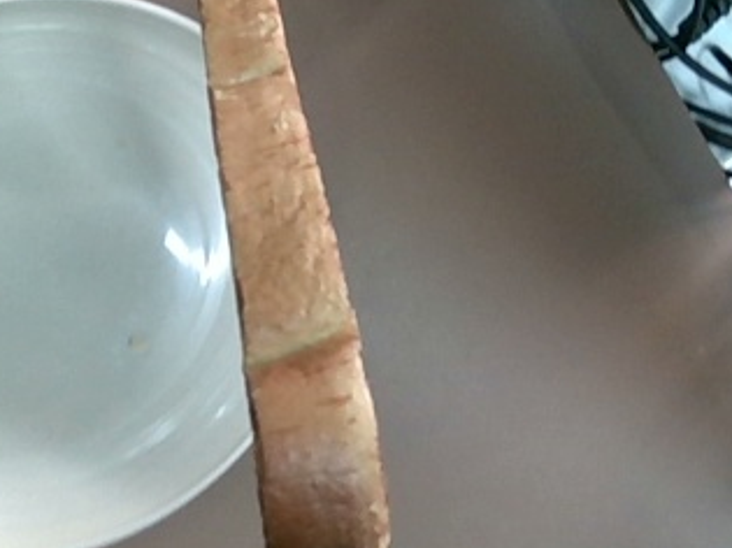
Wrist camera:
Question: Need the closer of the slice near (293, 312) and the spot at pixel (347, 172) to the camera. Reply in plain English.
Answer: Between the slice near (293, 312) and the spot at pixel (347, 172), the one more in the foreground is the slice near (293, 312).

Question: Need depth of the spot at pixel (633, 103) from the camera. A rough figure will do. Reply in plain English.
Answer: The depth of the spot at pixel (633, 103) is 47 centimetres.

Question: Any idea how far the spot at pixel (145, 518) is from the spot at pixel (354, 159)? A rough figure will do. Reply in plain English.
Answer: Taking depth into account, the spot at pixel (145, 518) and the spot at pixel (354, 159) are 17 centimetres apart.

